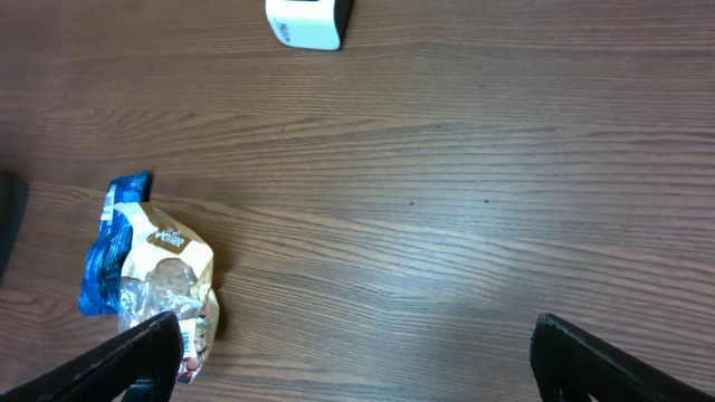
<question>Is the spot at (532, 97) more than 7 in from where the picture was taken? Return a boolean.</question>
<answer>True</answer>
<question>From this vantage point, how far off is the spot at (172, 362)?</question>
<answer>3.6 in.</answer>
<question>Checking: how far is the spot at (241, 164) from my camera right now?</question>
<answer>18.3 in.</answer>
